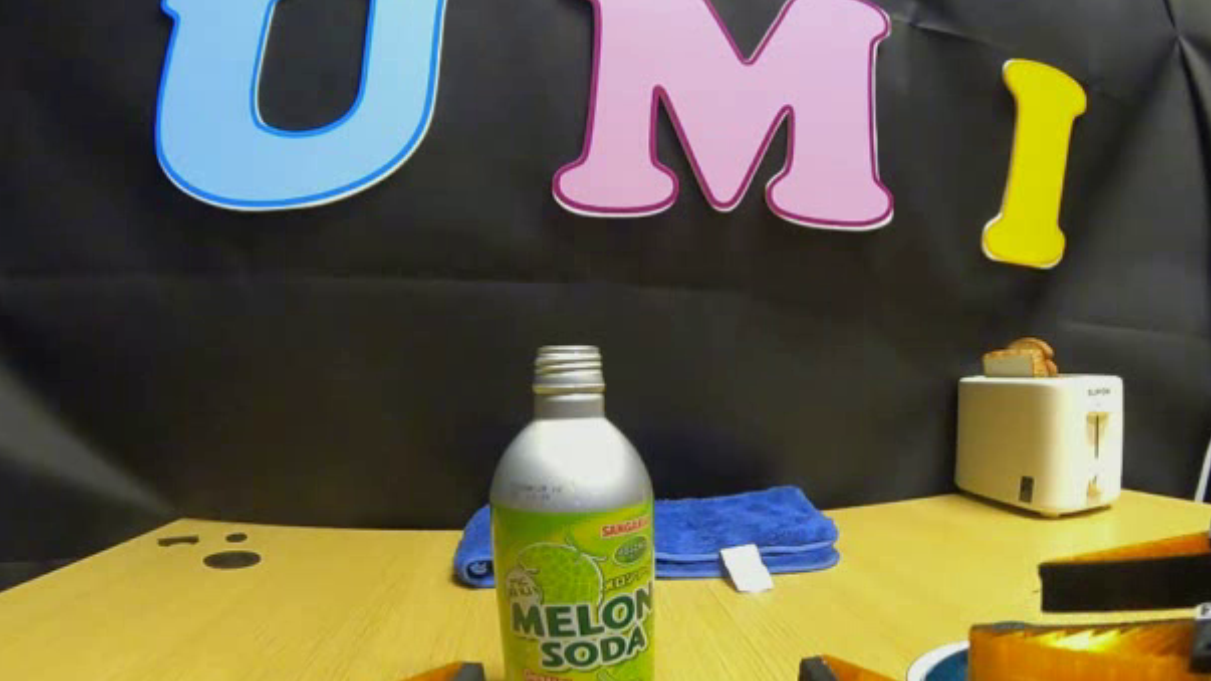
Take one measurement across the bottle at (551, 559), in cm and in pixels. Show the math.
Physical span ≈ 5.9 cm
Edge pixels: (493, 561), (654, 557)
Apparent span = sqrt((654 - 493)^2 + (561 - 557)^2) = 161 px
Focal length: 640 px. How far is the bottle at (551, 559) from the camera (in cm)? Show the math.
Distance = focal length * physical span / apparent span = 640 * 5.9 / 161 = 23.5 cm
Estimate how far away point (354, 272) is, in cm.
53.6
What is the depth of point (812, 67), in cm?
57.6
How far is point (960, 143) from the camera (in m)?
0.632
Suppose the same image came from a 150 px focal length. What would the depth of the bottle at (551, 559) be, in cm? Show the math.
Distance = focal length * physical span / apparent span = 150 * 5.9 / 161 = 5.5 cm
